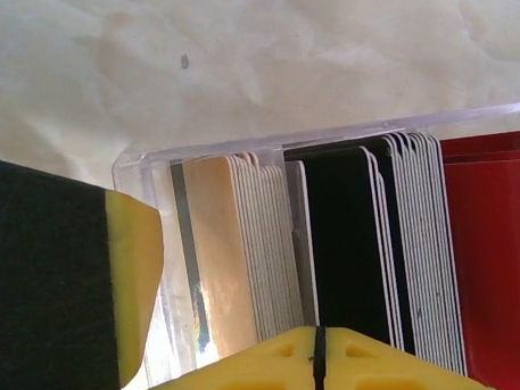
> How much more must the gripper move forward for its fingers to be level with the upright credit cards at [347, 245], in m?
0.016 m.
